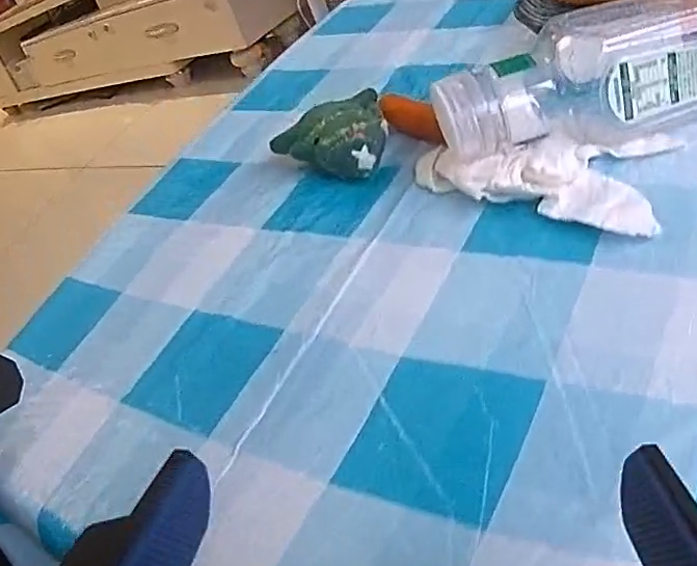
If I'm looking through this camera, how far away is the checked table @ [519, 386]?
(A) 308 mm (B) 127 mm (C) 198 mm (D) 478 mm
C
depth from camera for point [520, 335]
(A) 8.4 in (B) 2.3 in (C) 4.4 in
A
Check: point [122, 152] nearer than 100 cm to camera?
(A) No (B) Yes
A
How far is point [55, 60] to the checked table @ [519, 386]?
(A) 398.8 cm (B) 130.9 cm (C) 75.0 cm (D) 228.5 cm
D
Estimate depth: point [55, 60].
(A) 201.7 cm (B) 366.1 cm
A
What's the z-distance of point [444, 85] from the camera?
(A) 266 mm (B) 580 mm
A
